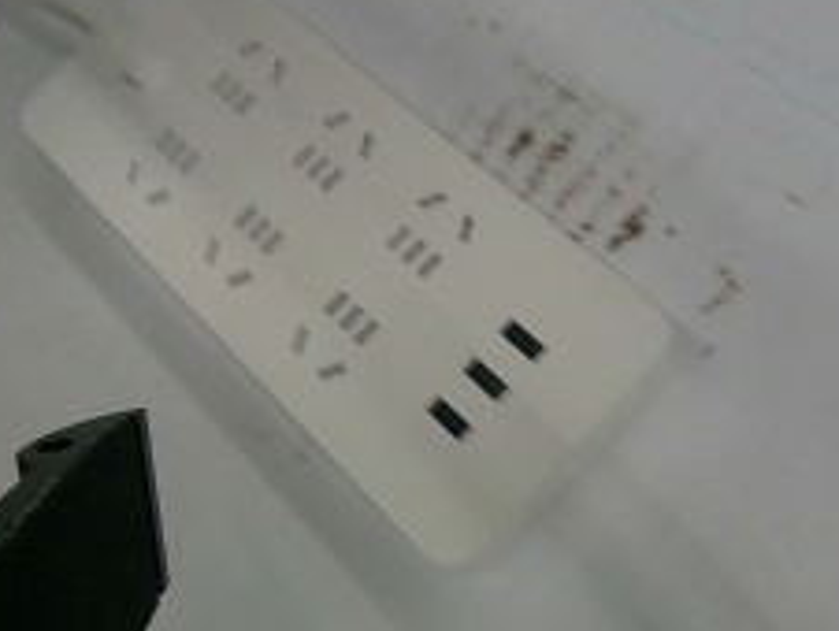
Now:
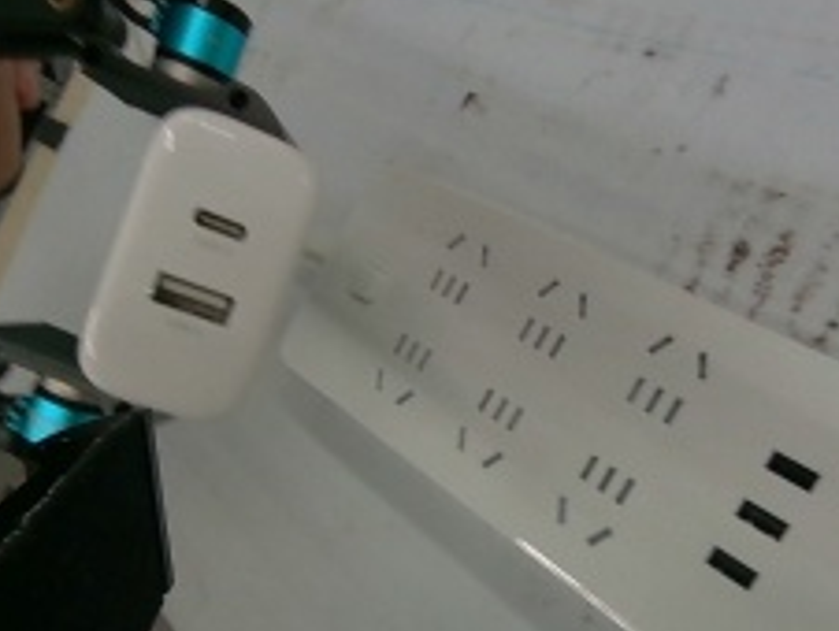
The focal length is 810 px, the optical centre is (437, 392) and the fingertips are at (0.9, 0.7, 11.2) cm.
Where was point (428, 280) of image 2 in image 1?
[211, 80]
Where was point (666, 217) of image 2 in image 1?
[465, 87]
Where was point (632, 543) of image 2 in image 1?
[363, 383]
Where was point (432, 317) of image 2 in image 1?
[207, 120]
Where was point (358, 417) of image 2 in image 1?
[100, 207]
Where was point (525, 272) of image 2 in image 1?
[316, 100]
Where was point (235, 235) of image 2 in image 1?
out of view
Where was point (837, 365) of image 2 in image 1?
[584, 257]
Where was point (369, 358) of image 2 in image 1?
[126, 146]
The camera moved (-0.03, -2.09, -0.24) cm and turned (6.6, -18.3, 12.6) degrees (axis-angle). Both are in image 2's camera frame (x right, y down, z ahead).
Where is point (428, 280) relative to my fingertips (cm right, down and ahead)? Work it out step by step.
In image 1: (211, 80)
Lens distortion: small
Without the rotation = (211, 80) rotated by (-6.6, 18.3, -12.6) degrees = (429, 219)
Disparity in y = 219 - 280 = -61 px
Pixels from centre = 219 - 392 = -173 px
Depth = (focal length * move down - pixels from centre * move ahead) / disparity = (810 * (-2.09) - (-173) * (-0.24)) / (-61) = (-1692.9 - 41.52) / (-61) = -1734.42 / (-61) = 28.4 cm
Right of the camera = (x - centre x) * depth / focal length = (428 - 437) * 28.4 / 810 = -0.3 cm
Down from the camera = (y - centre y) * depth / focal length = (280 - 392) * 28.4 / 810 = -3.9 cm
Offset = (right, down, depth) - fingertips = (-0.3, -3.9, 28.4) - (0.9, 0.7, 11.2) = (-1.2, -4.6, 17.2) cm
Between the fingers? no
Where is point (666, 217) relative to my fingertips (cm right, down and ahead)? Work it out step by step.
In image 1: (465, 87)
Lens distortion: small
Without the rotation = (465, 87) rotated by (-6.6, 18.3, -12.6) degrees = (668, 150)
Disparity in y = 150 - 217 = -67 px
Pixels from centre = 150 - 392 = -242 px
Depth = (focal length * move down - pixels from centre * move ahead) / disparity = (810 * (-2.09) - (-242) * (-0.24)) / (-67) = (-1692.9 - 58.08) / (-67) = -1750.98 / (-67) = 26.1 cm
Right of the camera = (x - centre x) * depth / focal length = (666 - 437) * 26.1 / 810 = 7.4 cm
Down from the camera = (y - centre y) * depth / focal length = (217 - 392) * 26.1 / 810 = -5.6 cm
Offset = (right, down, depth) - fingertips = (7.4, -5.6, 26.1) - (0.9, 0.7, 11.2) = (6.5, -6.3, 14.9) cm
Between the fingers? no
